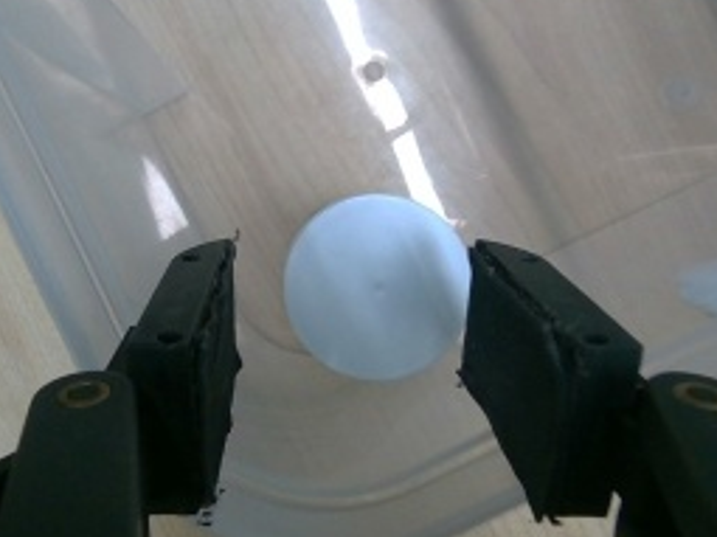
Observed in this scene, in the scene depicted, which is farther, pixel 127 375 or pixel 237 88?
pixel 237 88

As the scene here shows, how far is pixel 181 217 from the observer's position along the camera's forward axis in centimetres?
18.0

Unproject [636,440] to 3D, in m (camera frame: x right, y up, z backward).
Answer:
(0.031, -0.019, -0.073)

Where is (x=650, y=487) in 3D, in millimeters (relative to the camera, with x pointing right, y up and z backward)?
(31, -24, -70)

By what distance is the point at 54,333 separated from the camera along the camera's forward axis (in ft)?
0.591

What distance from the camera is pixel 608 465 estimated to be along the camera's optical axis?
0.077m

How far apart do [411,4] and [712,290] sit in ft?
0.414

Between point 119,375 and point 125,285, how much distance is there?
0.391ft

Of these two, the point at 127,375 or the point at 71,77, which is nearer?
the point at 127,375

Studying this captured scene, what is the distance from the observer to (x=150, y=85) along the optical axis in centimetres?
17.6

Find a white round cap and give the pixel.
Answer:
(378, 282)

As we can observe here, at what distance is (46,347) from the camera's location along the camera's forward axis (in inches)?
7.10

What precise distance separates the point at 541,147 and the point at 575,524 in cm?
11.7

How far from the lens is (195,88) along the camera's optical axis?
177 millimetres

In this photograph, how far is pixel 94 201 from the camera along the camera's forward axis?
0.178 meters

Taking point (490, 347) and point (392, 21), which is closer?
point (490, 347)

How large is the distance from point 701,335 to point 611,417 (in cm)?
14.5

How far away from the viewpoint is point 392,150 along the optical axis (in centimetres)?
18.4
